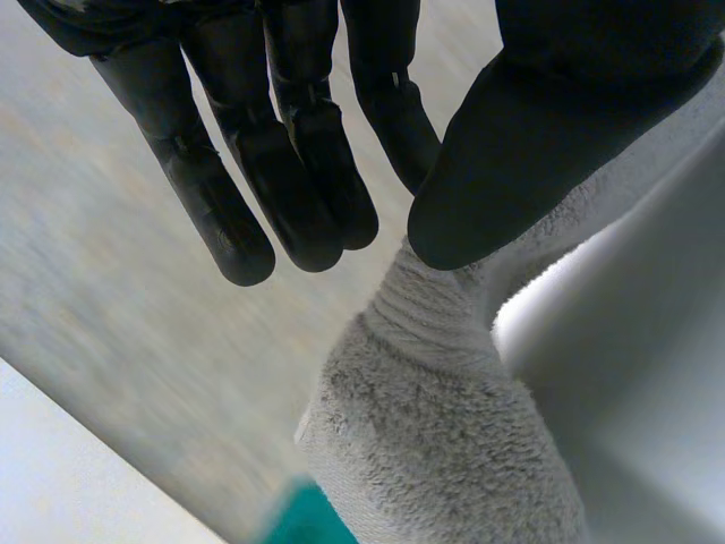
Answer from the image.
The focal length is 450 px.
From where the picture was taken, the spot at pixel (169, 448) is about 22.9in away.
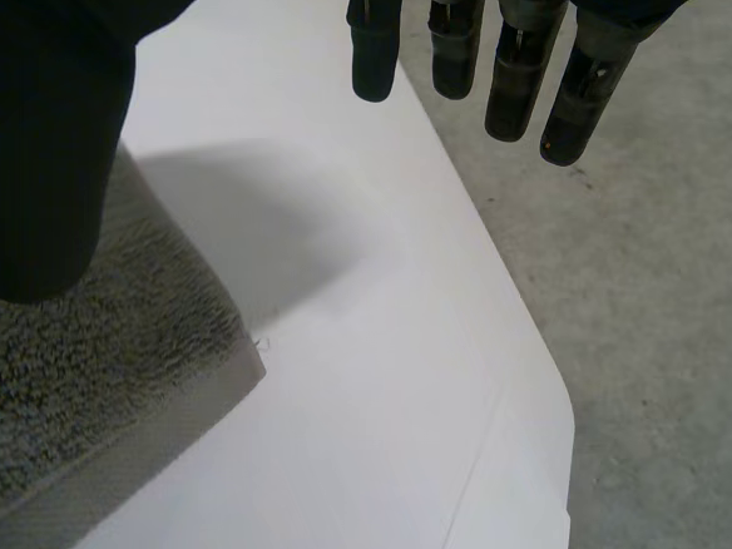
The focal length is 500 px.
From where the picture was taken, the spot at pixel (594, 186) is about 19.2in away.
